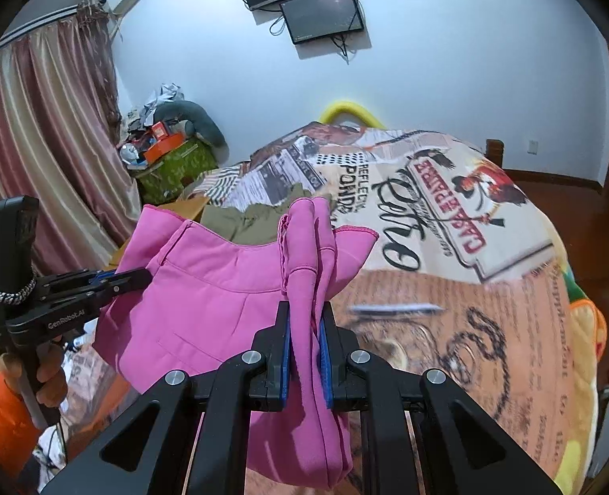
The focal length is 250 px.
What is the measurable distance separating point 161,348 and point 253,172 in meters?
0.64

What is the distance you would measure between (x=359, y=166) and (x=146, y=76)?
1976 mm

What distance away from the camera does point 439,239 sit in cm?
33.7

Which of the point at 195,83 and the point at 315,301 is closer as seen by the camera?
the point at 315,301

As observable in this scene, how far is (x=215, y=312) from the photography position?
0.17 meters

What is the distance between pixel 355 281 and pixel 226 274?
198mm

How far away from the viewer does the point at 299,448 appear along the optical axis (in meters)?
0.07

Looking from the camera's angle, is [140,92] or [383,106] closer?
[383,106]

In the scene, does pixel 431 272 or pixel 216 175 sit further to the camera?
pixel 216 175

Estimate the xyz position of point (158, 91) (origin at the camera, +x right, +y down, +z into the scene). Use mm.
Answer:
(-1076, -1163, 1313)

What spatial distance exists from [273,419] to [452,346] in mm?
225

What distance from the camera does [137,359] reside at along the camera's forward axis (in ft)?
0.49

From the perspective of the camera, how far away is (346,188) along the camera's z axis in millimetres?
543

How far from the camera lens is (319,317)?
0.353ft

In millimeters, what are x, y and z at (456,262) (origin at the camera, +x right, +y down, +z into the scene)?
(218, 20, 306)

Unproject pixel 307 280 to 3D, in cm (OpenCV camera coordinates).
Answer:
(0.1, 1.6, 11.9)

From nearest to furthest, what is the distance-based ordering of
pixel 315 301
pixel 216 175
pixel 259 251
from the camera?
pixel 315 301 → pixel 259 251 → pixel 216 175

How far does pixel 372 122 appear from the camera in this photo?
1.26 meters

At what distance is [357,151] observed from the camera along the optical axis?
0.60m

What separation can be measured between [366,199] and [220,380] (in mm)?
479

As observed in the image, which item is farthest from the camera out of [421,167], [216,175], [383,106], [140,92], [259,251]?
[140,92]

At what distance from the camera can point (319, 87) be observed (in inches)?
47.91

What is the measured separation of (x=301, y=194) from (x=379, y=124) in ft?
3.57
